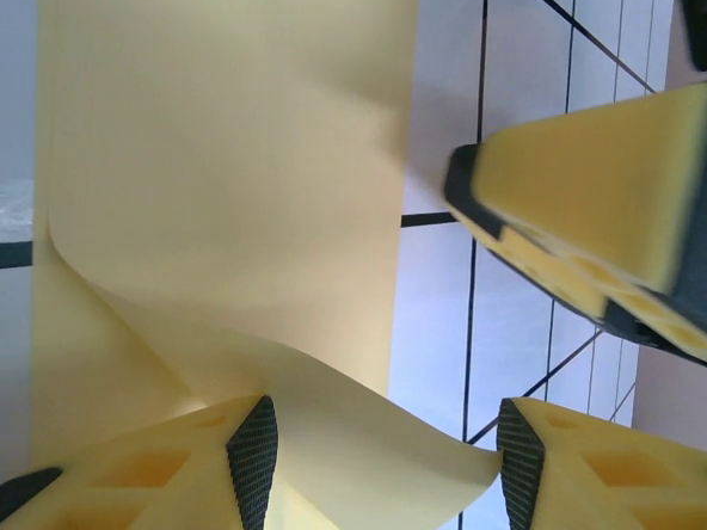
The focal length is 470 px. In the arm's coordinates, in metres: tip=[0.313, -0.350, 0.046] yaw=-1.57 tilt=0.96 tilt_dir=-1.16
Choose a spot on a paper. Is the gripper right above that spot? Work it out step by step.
Paper: pixel (227, 136)
Where the gripper would land: (357, 407)
Offset right in the image ≈ -0.010 m
Offset up in the image ≈ 0.056 m
Image right, in the arm's axes = (cos(yaw), sin(yaw)) = (cos(-1.57), sin(-1.57)) = (0.001, -1.000)
Image up, in the arm's axes = (-sin(yaw), cos(yaw)) = (1.000, 0.001)
Move = offset right × image right + offset up × image up = -0.010 × (0.001, -1.000) + 0.056 × (1.000, 0.001) = (0.056, 0.010) m
Target = tip + move = (0.313, -0.350) + (0.056, 0.010) = (0.369, -0.340) m
Distance to move = √(0.056² + 0.010²) = 0.057 m
Lined up (within 0.02 m)? 0.057 ≥ 0.02, so no
